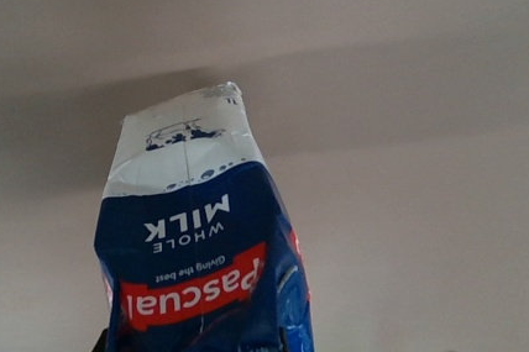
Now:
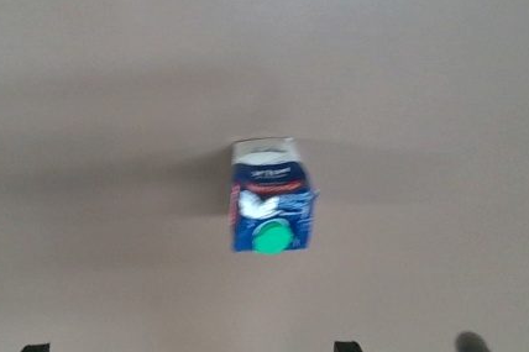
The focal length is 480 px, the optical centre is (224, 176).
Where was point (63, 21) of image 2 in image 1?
out of view
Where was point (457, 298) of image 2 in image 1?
out of view
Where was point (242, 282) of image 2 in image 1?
hidden
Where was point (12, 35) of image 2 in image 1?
out of view
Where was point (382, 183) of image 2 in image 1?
[494, 122]
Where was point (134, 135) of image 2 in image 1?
[63, 79]
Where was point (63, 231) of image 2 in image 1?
out of view
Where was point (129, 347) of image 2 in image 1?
out of view
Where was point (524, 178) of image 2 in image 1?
out of view
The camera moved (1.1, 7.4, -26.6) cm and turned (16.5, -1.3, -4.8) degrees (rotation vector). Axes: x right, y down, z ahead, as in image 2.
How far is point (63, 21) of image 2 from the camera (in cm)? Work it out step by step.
Same point in image 1: out of view, so can't triangulate
Depth: about 56.8 cm
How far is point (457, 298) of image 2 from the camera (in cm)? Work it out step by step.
Same point in image 1: out of view, so can't triangulate
Depth: about 68.2 cm
